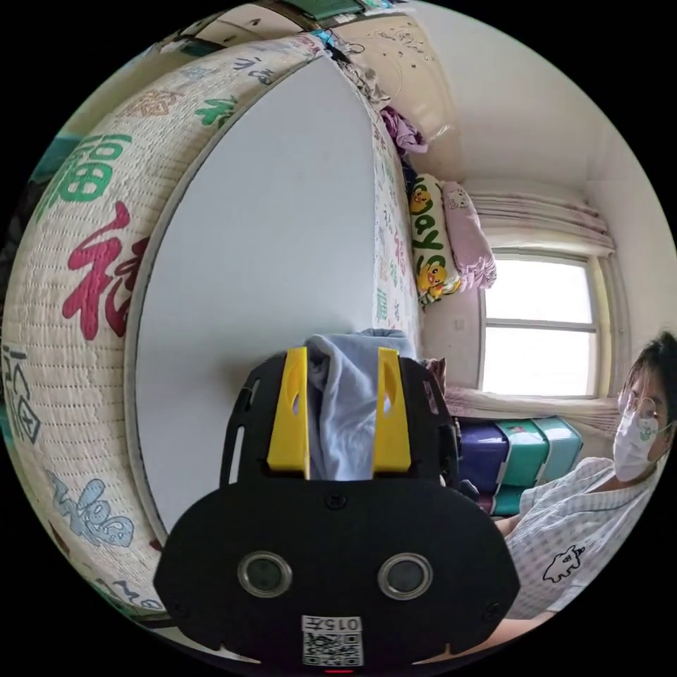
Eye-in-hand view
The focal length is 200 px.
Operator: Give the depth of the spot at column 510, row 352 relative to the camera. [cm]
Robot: 144.6
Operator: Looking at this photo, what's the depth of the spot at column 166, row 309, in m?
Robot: 0.111
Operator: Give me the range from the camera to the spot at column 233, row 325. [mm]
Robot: 165
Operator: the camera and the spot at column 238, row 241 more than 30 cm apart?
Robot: No
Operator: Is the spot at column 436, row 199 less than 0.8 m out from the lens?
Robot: No
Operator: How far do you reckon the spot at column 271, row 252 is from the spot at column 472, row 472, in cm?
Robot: 150.3
